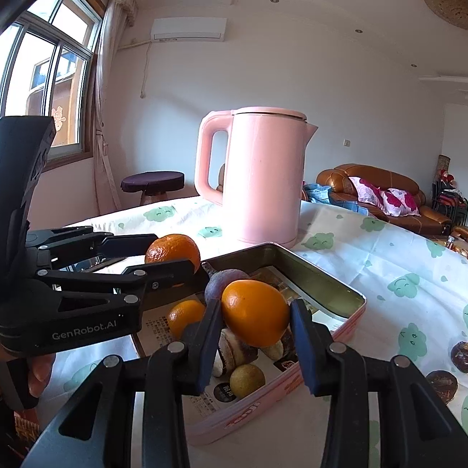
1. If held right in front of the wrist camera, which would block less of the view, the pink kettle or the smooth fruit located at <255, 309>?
the smooth fruit
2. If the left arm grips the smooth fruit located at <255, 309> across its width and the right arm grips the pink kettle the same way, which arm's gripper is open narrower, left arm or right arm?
left arm
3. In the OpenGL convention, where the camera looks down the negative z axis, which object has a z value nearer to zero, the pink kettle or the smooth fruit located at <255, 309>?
the smooth fruit
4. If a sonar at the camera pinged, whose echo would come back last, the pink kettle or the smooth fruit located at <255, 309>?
the pink kettle
